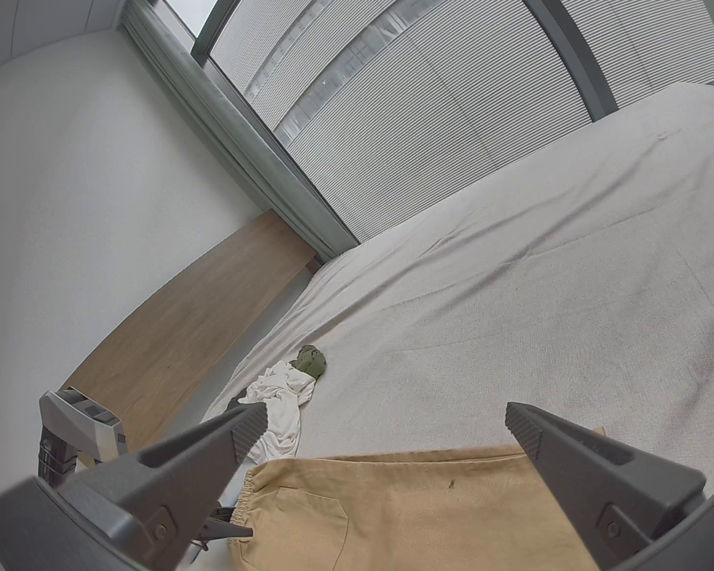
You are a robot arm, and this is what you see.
Checking: how far is the point at column 476, row 226 from my camera right now, in inches? Just the number.

23.4

I want the one farther from the camera, the point at column 356, row 43 or the point at column 558, row 78.

point at column 356, row 43

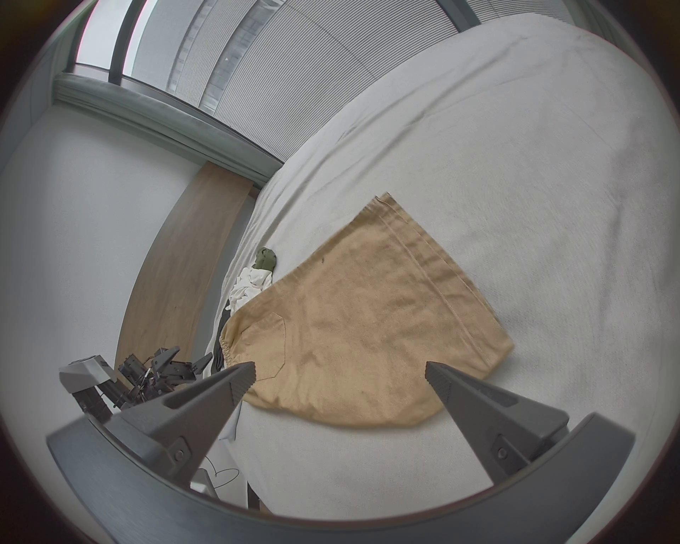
Checking: how far is the point at column 466, row 270 from my camera right now, in inches? Just the number.

5.7

I want the one farther from the camera, the point at column 419, row 176 or the point at column 256, row 137.

point at column 256, row 137

